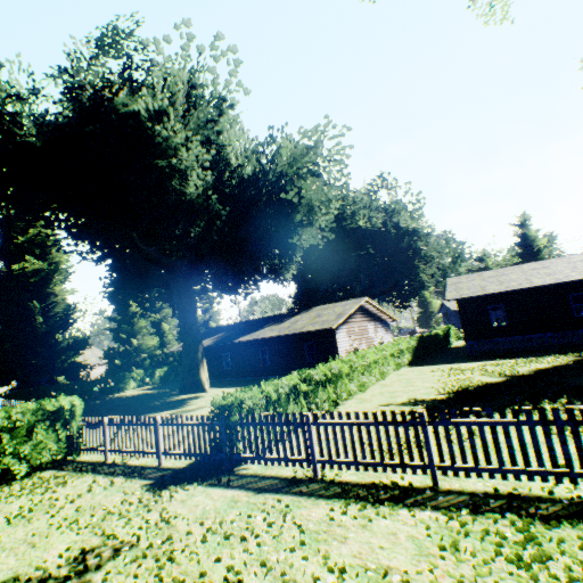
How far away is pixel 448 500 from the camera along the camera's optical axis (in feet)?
22.1

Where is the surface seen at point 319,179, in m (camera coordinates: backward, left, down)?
(-22.57, -1.66, -7.02)

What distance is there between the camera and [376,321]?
34.3 metres

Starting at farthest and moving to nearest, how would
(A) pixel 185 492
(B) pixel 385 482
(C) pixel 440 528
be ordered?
(A) pixel 185 492
(B) pixel 385 482
(C) pixel 440 528

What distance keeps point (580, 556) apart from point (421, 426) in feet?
9.20

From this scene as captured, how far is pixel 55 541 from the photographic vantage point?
6.70 meters

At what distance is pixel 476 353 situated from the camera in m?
29.8

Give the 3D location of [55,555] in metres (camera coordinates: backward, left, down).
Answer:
(-6.21, 4.11, 4.55)

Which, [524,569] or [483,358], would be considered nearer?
[524,569]

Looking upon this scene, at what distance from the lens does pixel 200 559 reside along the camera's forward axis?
566cm

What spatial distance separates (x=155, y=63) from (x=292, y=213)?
46.1ft

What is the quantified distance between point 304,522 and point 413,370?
20.2 meters

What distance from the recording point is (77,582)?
537cm

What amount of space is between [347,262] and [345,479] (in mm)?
33971

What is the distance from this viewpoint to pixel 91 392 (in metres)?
36.0

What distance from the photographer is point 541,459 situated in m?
6.69

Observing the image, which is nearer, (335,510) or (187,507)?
(335,510)

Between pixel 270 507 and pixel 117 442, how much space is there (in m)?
6.95

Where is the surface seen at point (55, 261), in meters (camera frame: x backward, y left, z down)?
(-40.34, 27.56, -3.55)

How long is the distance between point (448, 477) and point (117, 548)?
20.6 feet

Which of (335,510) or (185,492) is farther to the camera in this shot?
(185,492)

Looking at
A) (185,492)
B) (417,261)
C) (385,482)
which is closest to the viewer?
(385,482)

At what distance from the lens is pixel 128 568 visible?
5602 millimetres
